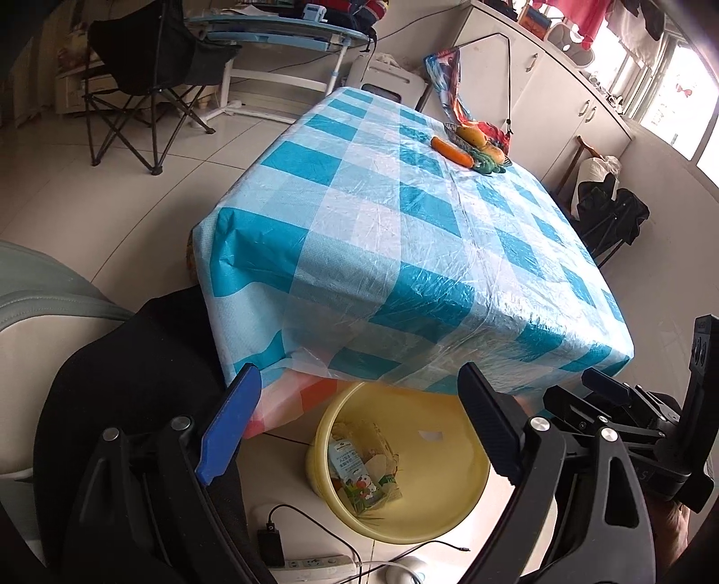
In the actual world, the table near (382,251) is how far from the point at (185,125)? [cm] Approximately 143.2 centimeters
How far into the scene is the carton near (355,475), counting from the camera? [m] Approximately 0.343 meters
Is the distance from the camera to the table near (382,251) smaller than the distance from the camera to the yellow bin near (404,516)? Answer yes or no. Yes
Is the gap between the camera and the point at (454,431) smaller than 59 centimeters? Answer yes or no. Yes
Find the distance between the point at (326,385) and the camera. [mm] Approximately 316 millimeters
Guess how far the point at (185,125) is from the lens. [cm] Approximately 98.5 centimeters
